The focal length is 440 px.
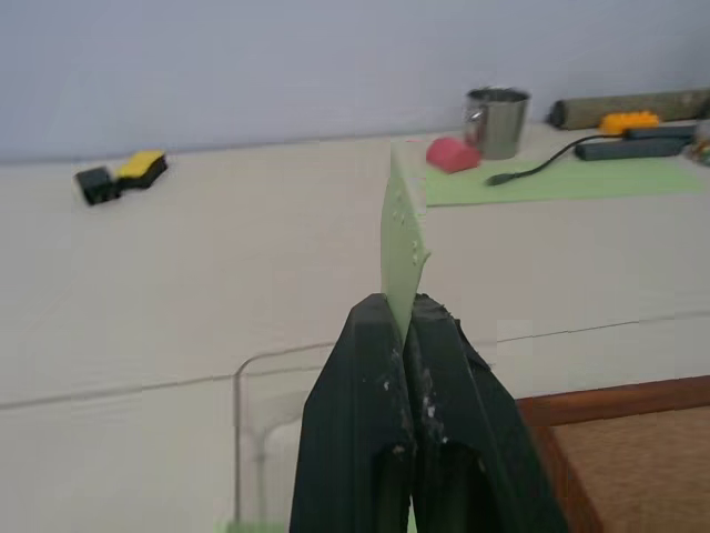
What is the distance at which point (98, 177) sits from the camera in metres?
0.46

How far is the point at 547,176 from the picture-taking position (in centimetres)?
50.2

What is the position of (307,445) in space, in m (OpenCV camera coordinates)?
(-0.006, 0.024, 0.060)

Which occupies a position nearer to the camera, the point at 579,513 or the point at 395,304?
the point at 395,304

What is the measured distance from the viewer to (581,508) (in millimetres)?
195

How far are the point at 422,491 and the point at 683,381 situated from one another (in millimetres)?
275

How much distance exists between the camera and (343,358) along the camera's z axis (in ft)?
0.23

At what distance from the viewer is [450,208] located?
45.5cm

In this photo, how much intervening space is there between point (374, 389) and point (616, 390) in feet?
0.80

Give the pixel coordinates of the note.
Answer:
[399,234]

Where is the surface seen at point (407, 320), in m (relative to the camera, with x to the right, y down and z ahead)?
(0.010, 0.009, 0.076)

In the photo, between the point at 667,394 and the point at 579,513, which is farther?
the point at 667,394

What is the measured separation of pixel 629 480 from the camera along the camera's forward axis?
21.0 centimetres

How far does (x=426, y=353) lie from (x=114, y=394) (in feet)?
0.86

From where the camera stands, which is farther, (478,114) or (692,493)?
(478,114)

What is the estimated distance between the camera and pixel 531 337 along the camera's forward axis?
0.30 m

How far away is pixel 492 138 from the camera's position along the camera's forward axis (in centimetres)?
50.5

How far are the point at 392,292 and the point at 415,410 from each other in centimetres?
3.0
